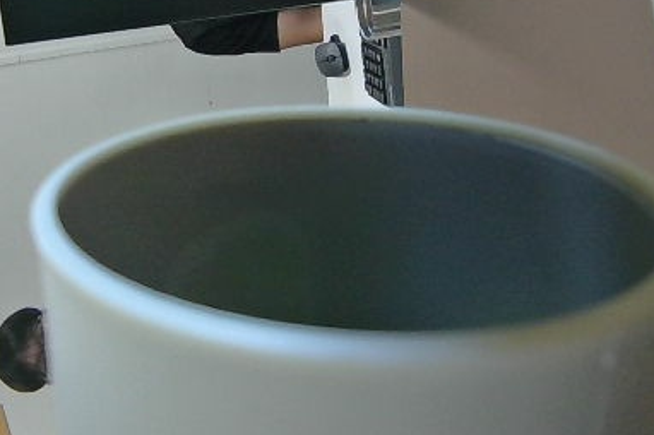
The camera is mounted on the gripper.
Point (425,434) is 22 centimeters above the table.
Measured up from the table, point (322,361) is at 23 centimeters.
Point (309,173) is 22 centimeters above the table.
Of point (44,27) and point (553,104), point (44,27) is higher.
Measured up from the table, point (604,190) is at 17 centimeters.
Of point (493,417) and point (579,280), point (493,417) is higher.
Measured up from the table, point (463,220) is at 20 centimeters.
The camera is 24 centimeters above the table.
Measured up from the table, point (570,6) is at 0 centimeters.
